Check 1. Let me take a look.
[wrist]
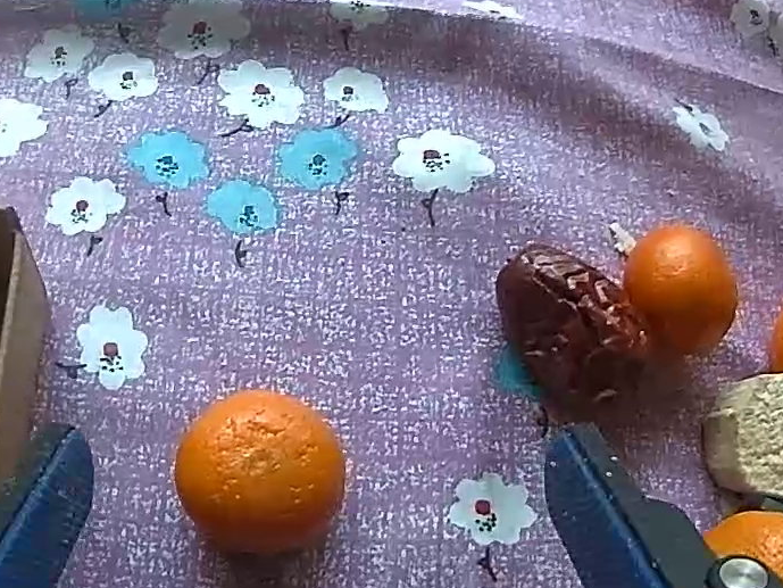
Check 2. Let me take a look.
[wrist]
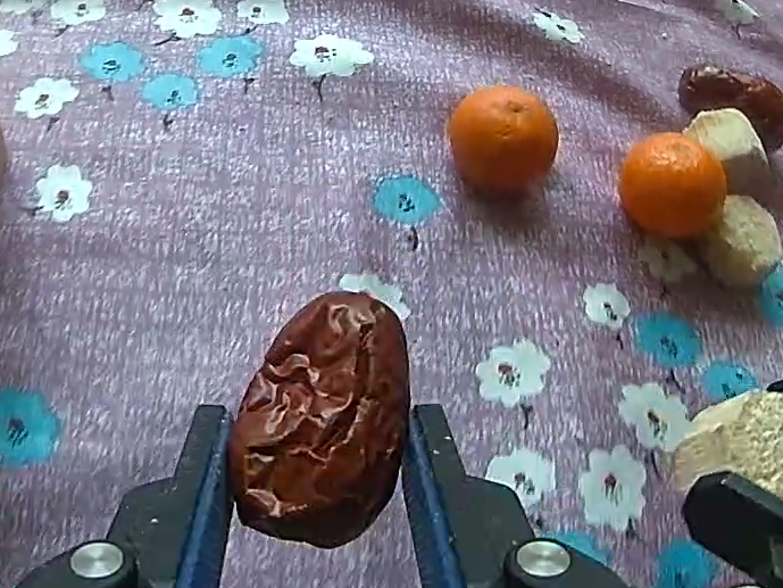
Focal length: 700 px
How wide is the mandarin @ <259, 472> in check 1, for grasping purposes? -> 3.5 cm or so.
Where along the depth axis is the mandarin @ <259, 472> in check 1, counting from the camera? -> Roughly 13.0 cm.
